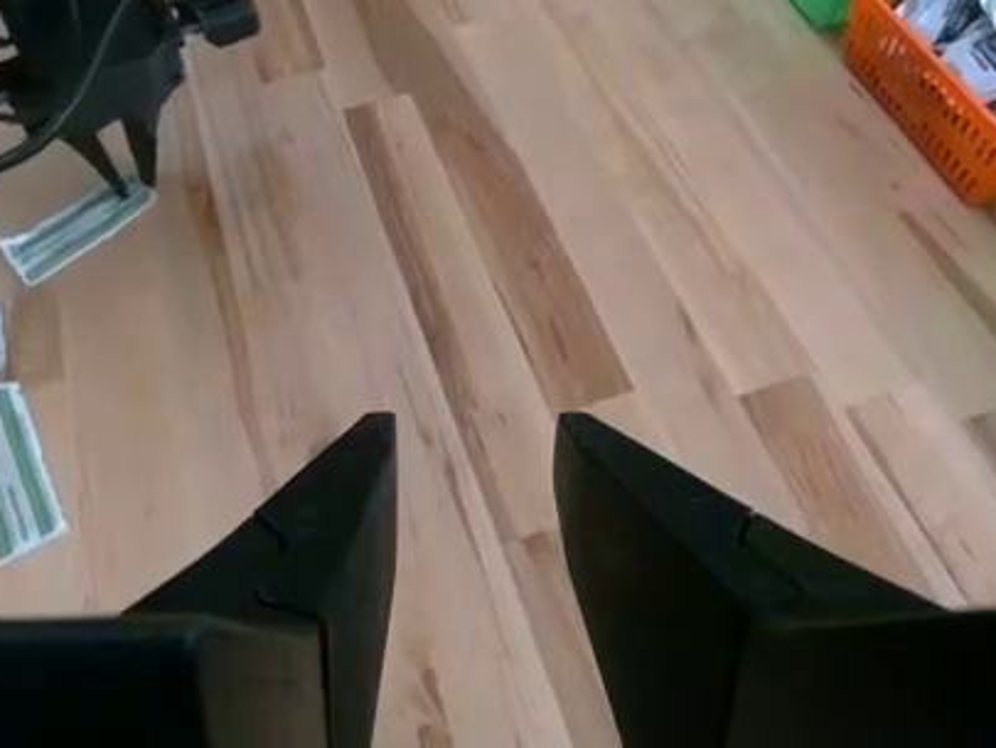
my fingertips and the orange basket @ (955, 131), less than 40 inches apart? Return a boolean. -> true
